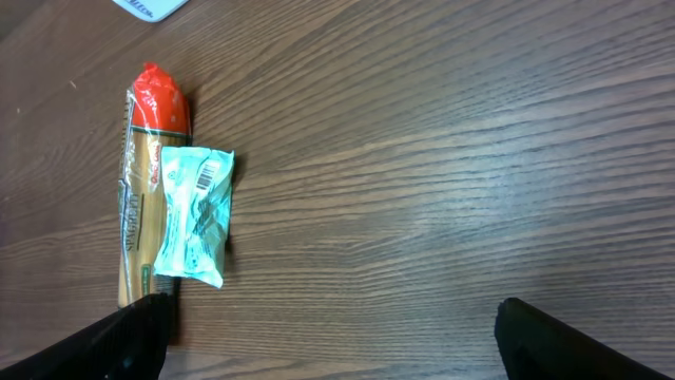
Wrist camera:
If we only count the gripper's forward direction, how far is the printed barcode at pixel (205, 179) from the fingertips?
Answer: It's 8.2 inches.
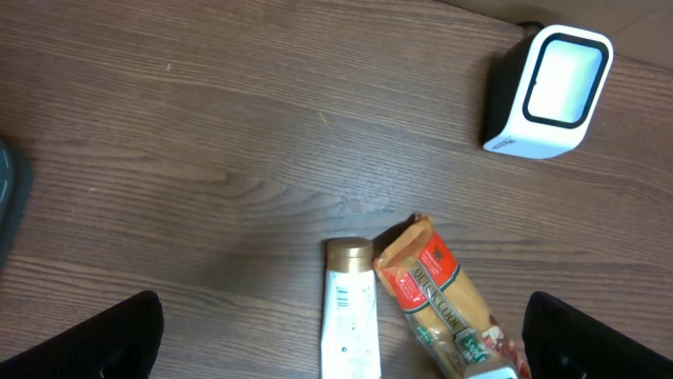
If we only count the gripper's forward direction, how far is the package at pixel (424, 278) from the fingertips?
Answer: It's 8.1 inches.
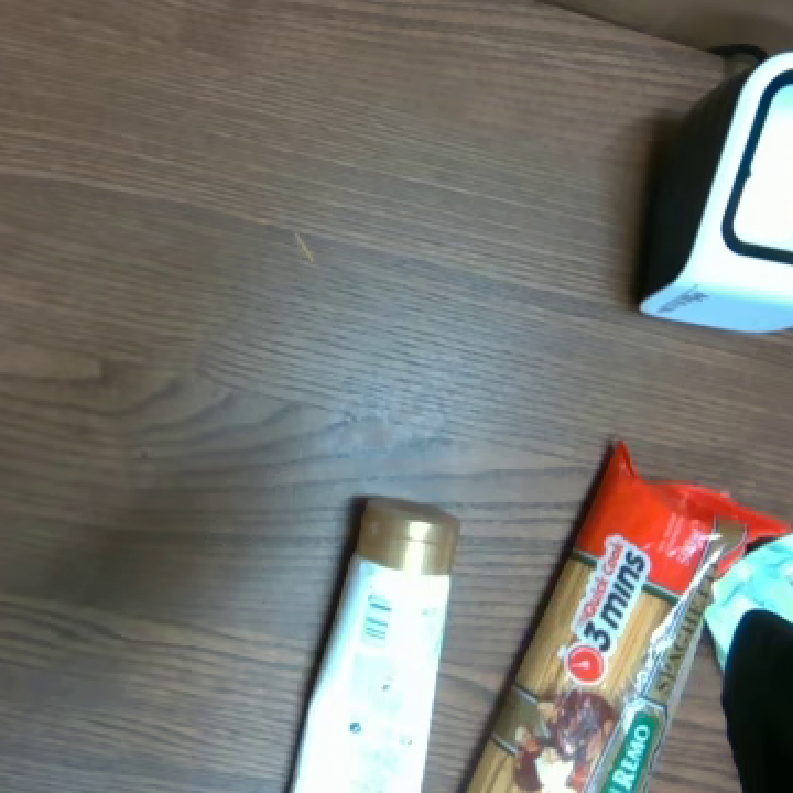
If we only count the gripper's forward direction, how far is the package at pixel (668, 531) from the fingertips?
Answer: It's 8.8 inches.
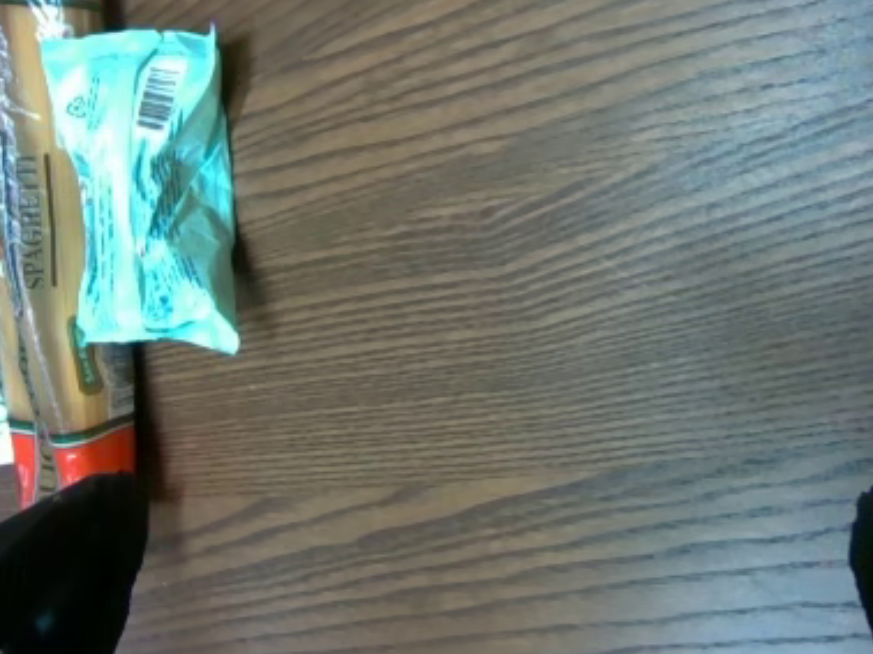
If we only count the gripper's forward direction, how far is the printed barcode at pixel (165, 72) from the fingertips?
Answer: It's 8.1 inches.
